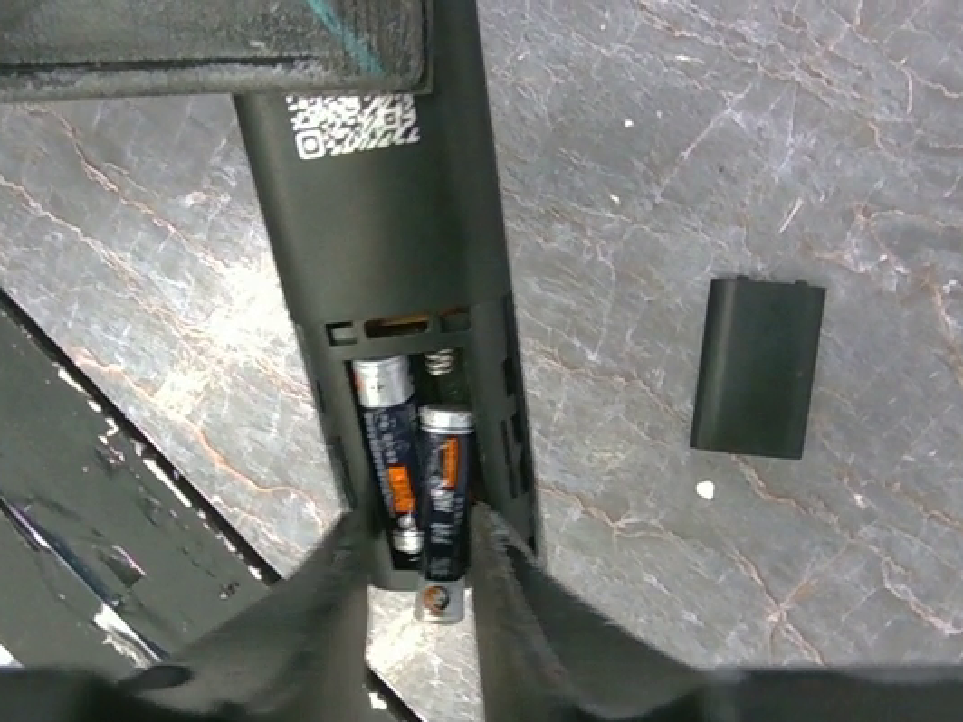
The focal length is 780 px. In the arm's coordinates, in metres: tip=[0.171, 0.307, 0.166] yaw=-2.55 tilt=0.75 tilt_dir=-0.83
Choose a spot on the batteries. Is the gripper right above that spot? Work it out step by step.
Batteries: at (446, 489)
Spot straight below the gripper: (421, 525)
Error right in the picture ~ 0.005 m
Error up in the picture ~ 0.007 m
Picture right, in the arm's axes = (cos(yaw), sin(yaw)) = (cos(-2.55), sin(-2.55)) = (-0.830, -0.558)
Picture up, in the arm's axes = (-sin(yaw), cos(yaw)) = (0.558, -0.830)
Move = error right * picture right + error up * picture up = 0.005 * (-0.830, -0.558) + 0.007 * (0.558, -0.830) = (0.000, -0.009) m
New position = tip + move = (0.171, 0.307) + (0.000, -0.009) = (0.171, 0.298) m
Distance to move = sqrt(0.000**2 + (-0.009)**2) = 0.009 m
Lined up (within 0.02 m)? 0.009 < 0.02, so yes
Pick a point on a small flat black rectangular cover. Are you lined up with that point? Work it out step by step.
Small flat black rectangular cover: at (757, 368)
Spot straight below the gripper: (421, 525)
Error right in the picture ~ 0.099 m
Error up in the picture ~ 0.022 m
Picture right, in the arm's axes = (cos(yaw), sin(yaw)) = (cos(-2.55), sin(-2.55)) = (-0.830, -0.558)
Picture up, in the arm's axes = (-sin(yaw), cos(yaw)) = (0.558, -0.830)
Move = error right * picture right + error up * picture up = 0.099 * (-0.830, -0.558) + 0.022 * (0.558, -0.830) = (-0.070, -0.074) m
New position = tip + move = (0.171, 0.307) + (-0.070, -0.074) = (0.101, 0.233) m
Distance to move = sqrt((-0.070)**2 + (-0.074)**2) = 0.102 m
Lined up (within 0.02 m)? 0.102 >= 0.02, so no
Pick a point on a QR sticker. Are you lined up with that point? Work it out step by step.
QR sticker: at (350, 123)
Spot straight below the gripper: (421, 525)
Error right in the picture ~ -0.006 m
Error up in the picture ~ 0.068 m
Picture right, in the arm's axes = (cos(yaw), sin(yaw)) = (cos(-2.55), sin(-2.55)) = (-0.830, -0.558)
Picture up, in the arm's axes = (-sin(yaw), cos(yaw)) = (0.558, -0.830)
Move = error right * picture right + error up * picture up = -0.006 * (-0.830, -0.558) + 0.068 * (0.558, -0.830) = (0.043, -0.053) m
New position = tip + move = (0.171, 0.307) + (0.043, -0.053) = (0.214, 0.254) m
Distance to move = sqrt(0.043**2 + (-0.053)**2) = 0.068 m
Lined up (within 0.02 m)? 0.068 >= 0.02, so no
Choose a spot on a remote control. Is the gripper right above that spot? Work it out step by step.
Remote control: at (381, 236)
Spot straight below the gripper: (421, 525)
Error right in the picture ~ -0.002 m
Error up in the picture ~ 0.052 m
Picture right, in the arm's axes = (cos(yaw), sin(yaw)) = (cos(-2.55), sin(-2.55)) = (-0.830, -0.558)
Picture up, in the arm's axes = (-sin(yaw), cos(yaw)) = (0.558, -0.830)
Move = error right * picture right + error up * picture up = -0.002 * (-0.830, -0.558) + 0.052 * (0.558, -0.830) = (0.031, -0.042) m
New position = tip + move = (0.171, 0.307) + (0.031, -0.042) = (0.202, 0.265) m
Distance to move = sqrt(0.031**2 + (-0.042)**2) = 0.052 m
Lined up (within 0.02 m)? 0.052 >= 0.02, so no
